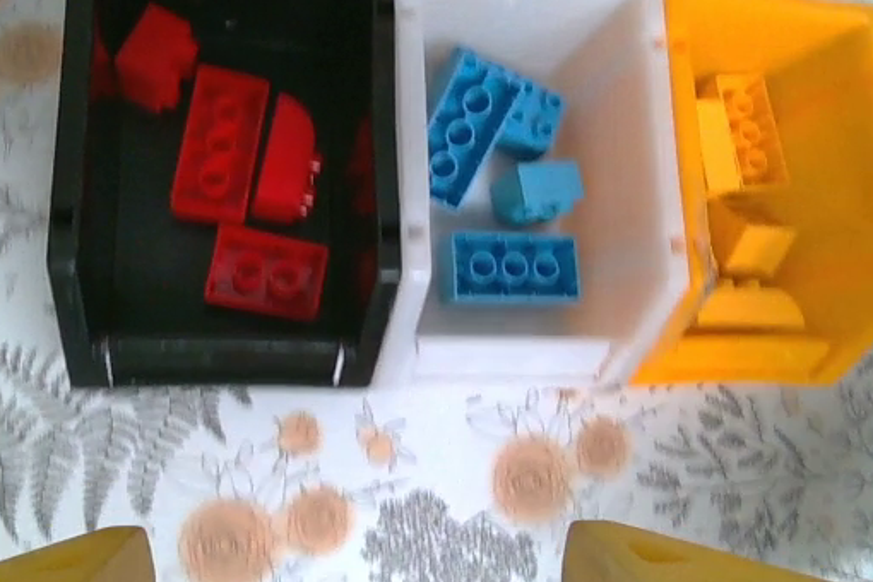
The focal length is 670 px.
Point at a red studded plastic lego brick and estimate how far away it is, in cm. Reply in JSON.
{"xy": [216, 161], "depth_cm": 28.9}
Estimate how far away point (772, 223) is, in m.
0.346
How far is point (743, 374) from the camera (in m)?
0.321
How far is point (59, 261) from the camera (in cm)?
22.0
